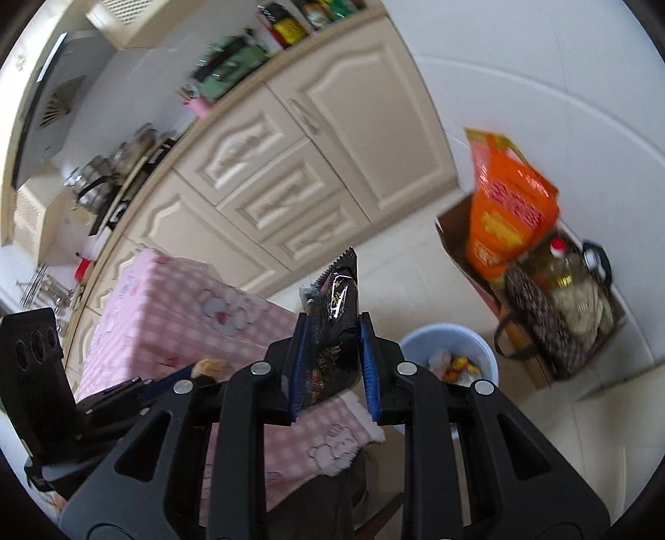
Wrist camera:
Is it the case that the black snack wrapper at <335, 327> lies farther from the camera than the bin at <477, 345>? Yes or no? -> no
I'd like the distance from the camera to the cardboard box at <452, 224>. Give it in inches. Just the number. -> 29.3
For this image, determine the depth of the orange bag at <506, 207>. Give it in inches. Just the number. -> 19.9
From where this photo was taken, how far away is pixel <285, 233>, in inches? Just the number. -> 38.6
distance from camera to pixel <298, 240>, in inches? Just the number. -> 40.0
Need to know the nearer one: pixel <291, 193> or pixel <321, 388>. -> pixel <321, 388>
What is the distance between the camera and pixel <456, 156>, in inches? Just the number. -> 32.2
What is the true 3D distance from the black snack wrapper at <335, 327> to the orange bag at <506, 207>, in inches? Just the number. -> 23.1
